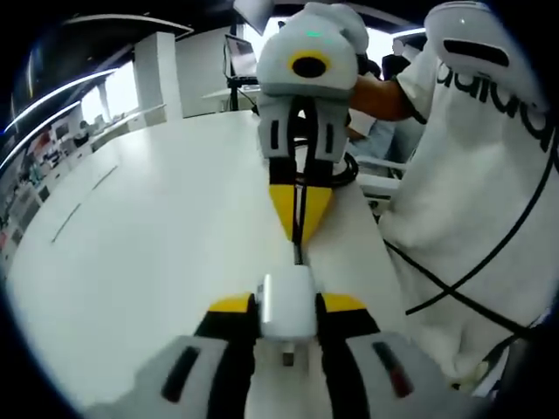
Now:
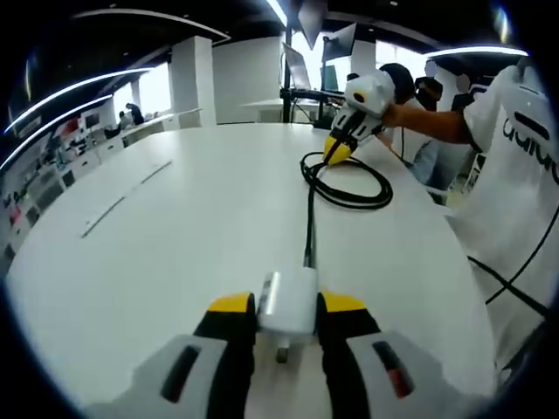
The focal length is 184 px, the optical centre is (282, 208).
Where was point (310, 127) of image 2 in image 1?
[249, 112]
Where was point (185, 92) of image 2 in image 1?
[150, 89]
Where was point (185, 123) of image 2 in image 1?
[151, 121]
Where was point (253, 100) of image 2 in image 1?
[218, 90]
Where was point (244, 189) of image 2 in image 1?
[156, 182]
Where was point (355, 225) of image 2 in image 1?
[231, 204]
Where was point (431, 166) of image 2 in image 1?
[389, 140]
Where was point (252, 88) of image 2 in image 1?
[217, 78]
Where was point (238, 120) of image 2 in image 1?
[203, 111]
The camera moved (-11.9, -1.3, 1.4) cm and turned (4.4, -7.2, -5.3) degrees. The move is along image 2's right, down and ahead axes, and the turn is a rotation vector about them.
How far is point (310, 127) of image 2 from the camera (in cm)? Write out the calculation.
Match in image 1: (249, 112)
Lens distortion: too large to triangulate
Depth by eye ≈ 65.1 cm
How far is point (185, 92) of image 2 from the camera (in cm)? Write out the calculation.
Match in image 1: (150, 89)
Lens distortion: too large to triangulate
Depth by eye ≈ 325.3 cm
